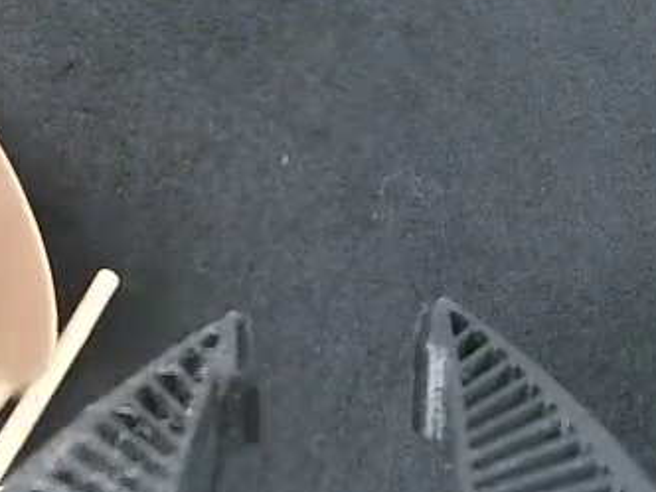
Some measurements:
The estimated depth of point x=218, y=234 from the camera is 0.23m.
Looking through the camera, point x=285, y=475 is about 0.21m away.
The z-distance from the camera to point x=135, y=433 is 0.11m.
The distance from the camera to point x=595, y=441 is 0.10m.
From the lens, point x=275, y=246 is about 0.23m away.
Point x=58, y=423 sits 0.22m from the camera.
